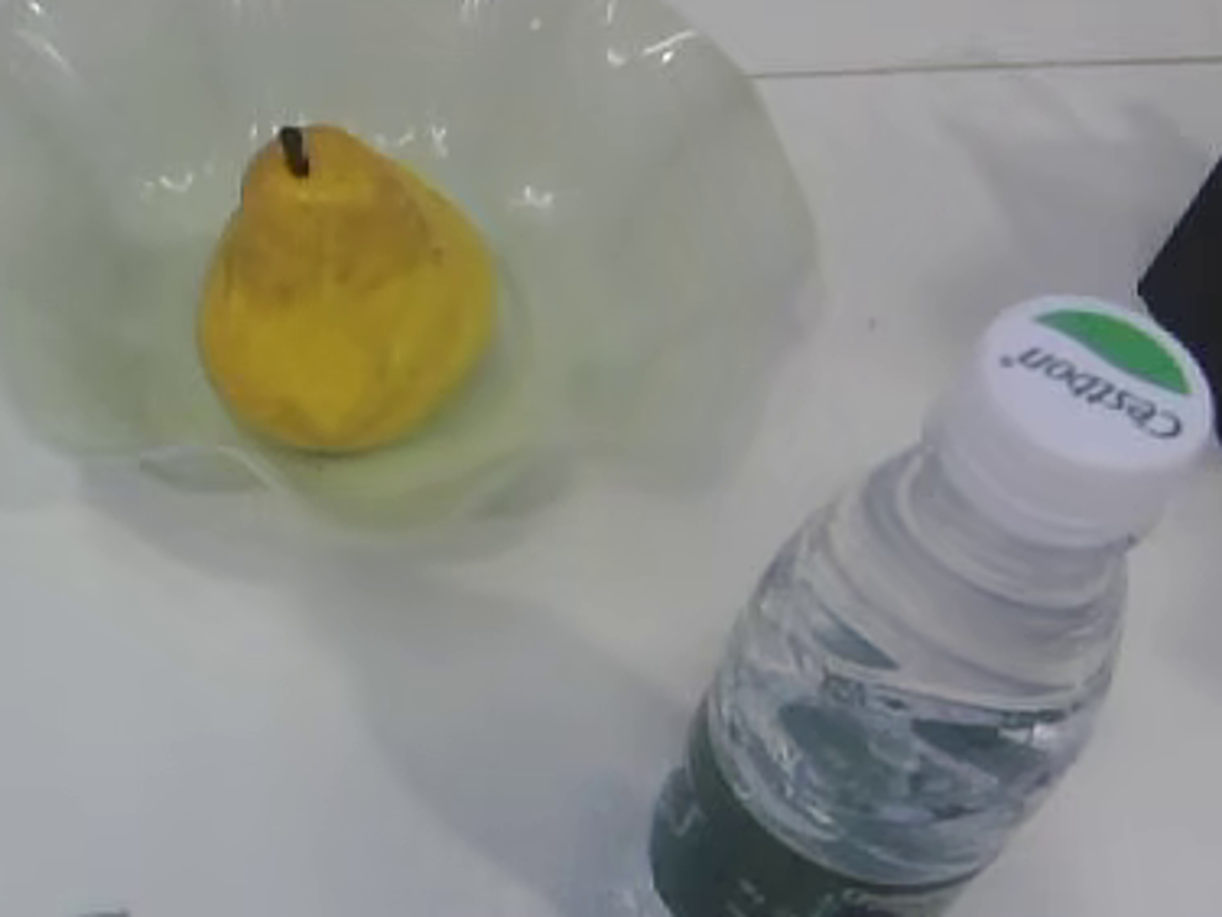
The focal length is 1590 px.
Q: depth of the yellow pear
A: 36 centimetres
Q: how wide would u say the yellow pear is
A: 7 centimetres
